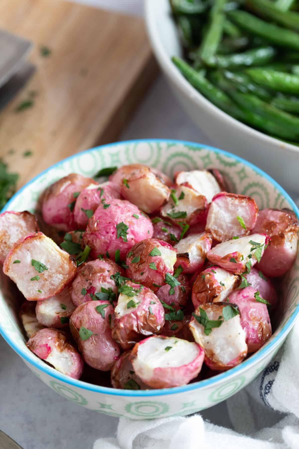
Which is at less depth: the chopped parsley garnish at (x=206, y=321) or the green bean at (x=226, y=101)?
the chopped parsley garnish
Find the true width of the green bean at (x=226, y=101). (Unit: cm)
0.9 centimeters
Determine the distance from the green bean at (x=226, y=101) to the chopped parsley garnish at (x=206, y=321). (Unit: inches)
8.1 inches
